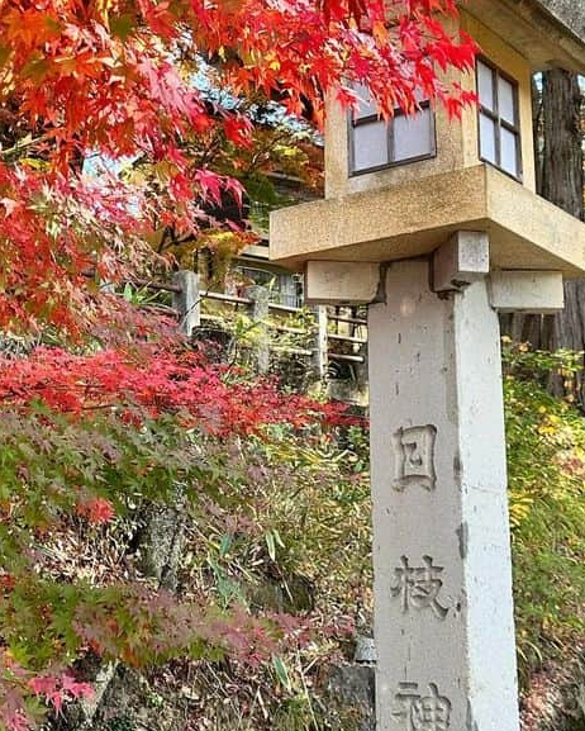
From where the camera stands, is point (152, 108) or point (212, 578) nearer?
point (152, 108)

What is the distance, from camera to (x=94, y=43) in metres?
3.65

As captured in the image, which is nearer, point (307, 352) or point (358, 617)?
point (358, 617)

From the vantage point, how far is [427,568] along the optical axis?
15.6ft

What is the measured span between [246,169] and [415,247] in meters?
7.91

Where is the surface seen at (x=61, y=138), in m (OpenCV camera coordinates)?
(-0.86, -0.84, 4.28)

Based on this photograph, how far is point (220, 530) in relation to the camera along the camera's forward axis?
7.46m

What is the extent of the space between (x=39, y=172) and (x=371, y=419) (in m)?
1.73

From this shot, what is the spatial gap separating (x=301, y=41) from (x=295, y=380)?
26.5 ft

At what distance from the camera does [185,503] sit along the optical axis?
6821 millimetres

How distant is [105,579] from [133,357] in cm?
209

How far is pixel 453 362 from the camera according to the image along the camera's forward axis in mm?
4749

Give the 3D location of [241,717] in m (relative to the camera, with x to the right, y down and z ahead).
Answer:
(-0.31, 2.10, 7.09)

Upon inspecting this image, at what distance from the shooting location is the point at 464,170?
4.57 metres

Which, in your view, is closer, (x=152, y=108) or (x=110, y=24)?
(x=110, y=24)

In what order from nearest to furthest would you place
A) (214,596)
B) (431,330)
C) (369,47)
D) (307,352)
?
1. (369,47)
2. (431,330)
3. (214,596)
4. (307,352)

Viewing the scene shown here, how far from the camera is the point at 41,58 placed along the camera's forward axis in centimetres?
319

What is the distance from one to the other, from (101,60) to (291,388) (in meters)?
7.63

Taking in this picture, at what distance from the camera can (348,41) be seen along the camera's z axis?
392 cm

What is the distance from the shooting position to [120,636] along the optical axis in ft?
16.1

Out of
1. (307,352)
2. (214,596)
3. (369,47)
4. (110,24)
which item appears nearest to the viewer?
(110,24)

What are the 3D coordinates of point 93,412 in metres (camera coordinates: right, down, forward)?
(-0.86, 0.20, 5.01)

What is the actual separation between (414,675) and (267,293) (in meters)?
9.34
